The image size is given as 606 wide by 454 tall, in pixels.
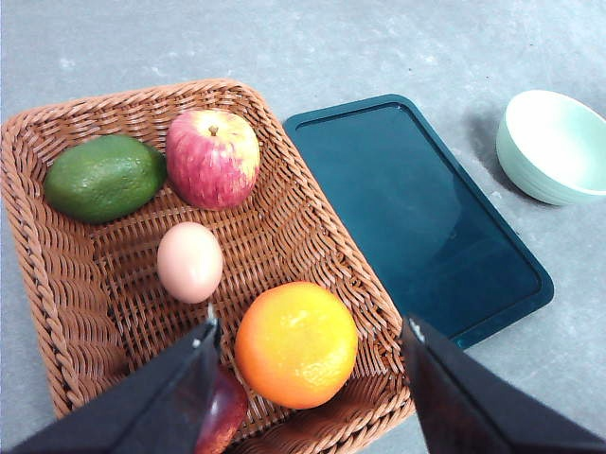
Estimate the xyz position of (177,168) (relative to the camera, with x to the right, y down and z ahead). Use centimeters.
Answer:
(-9.9, -4.2, 31.1)

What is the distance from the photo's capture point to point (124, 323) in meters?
0.30

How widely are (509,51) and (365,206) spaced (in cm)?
38.1

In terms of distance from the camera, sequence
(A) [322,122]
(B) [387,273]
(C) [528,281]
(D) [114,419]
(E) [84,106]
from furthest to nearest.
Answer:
(A) [322,122] > (C) [528,281] > (B) [387,273] > (E) [84,106] > (D) [114,419]

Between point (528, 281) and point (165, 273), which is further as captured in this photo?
point (528, 281)

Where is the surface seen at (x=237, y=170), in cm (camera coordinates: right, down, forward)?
(-5.7, -4.1, 31.5)

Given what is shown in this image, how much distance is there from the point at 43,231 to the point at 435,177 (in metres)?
0.34

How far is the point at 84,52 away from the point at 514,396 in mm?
491

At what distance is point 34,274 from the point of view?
248 millimetres

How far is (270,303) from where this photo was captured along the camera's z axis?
267 mm

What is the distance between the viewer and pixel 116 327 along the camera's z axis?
0.967 ft

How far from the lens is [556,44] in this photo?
2.123ft

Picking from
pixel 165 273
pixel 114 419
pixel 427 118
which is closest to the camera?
pixel 114 419

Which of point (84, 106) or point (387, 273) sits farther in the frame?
point (387, 273)

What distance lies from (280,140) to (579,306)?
311 millimetres

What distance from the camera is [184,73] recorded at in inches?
17.72

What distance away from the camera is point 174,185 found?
0.33 meters

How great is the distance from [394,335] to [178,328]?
149 mm

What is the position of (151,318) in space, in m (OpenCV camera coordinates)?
(-0.114, 0.064, 0.301)

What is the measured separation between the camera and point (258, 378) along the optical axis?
254 mm

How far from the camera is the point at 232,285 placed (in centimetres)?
32.9

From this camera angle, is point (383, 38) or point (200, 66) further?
point (383, 38)

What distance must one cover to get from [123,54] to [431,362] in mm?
463
